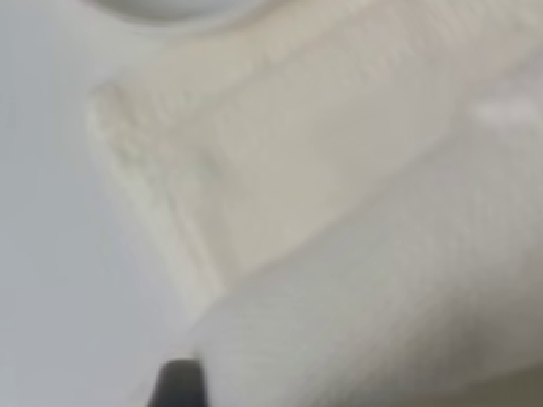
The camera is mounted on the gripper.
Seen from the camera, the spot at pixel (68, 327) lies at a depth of 21 centimeters.
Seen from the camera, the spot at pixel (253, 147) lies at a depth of 21 centimeters.
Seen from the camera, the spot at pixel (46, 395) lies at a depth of 21 centimeters.
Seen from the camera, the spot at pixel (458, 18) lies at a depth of 21 centimeters.
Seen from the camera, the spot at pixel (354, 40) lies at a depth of 22 centimeters.
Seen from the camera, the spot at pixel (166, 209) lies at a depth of 21 centimeters.
